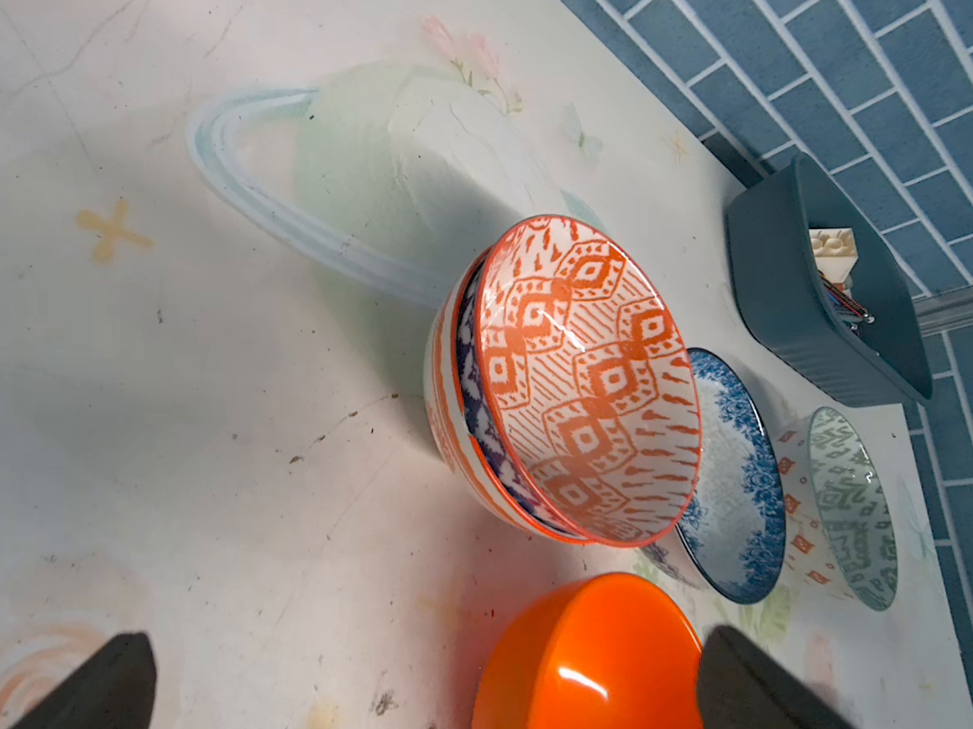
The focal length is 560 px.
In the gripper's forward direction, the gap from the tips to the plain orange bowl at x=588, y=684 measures nine centimetres.
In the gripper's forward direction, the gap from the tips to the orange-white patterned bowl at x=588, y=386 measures sixteen centimetres.
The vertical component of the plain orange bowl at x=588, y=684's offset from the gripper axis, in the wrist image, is fifteen centimetres down.
